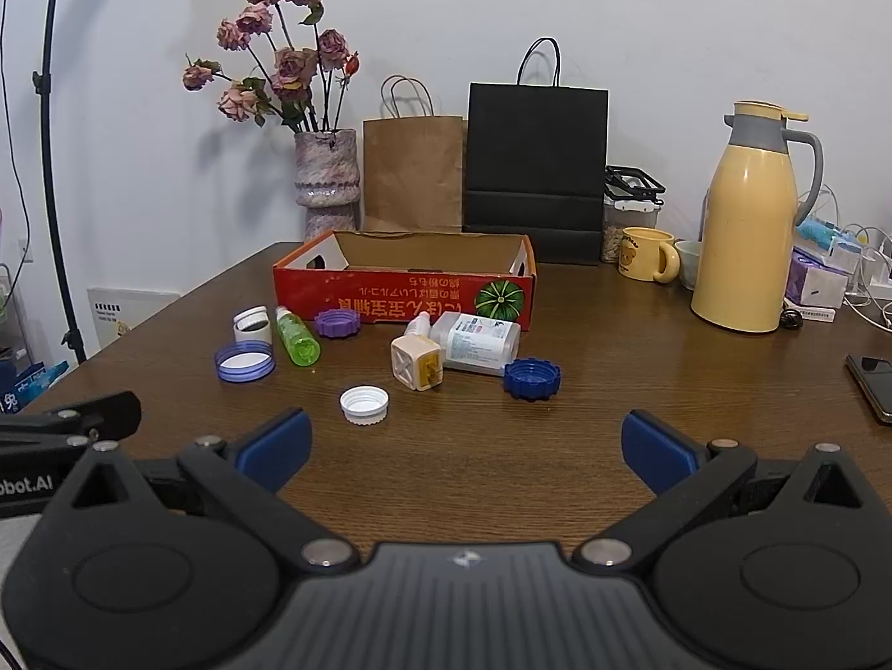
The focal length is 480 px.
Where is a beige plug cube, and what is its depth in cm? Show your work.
Location: (418, 361)
Opposite edges: (416, 335), (416, 389)
Apparent span = 389 - 335 = 54 px
Actual span: about 5.2 cm
Depth = focal length * actual span / apparent span = 480 * 5.2 / 54 = 46.2 cm
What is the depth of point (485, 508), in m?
0.301
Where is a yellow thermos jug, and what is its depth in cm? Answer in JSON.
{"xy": [748, 223], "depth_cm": 53.5}
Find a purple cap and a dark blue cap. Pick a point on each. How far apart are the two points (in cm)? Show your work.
Purple cap: pixel (337, 324), depth: about 53.2 cm
Dark blue cap: pixel (532, 378), depth: about 43.8 cm
Offset in the image plane: about 21.5 cm
Depth offset = 53.2 - 43.8 = 9.4 cm
Total distance = sqrt(offset in the image plane^2 + depth offset^2) = sqrt(21.5^2 + 9.4^2) = 23.5 cm
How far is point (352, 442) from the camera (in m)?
0.365
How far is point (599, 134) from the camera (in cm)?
78.8
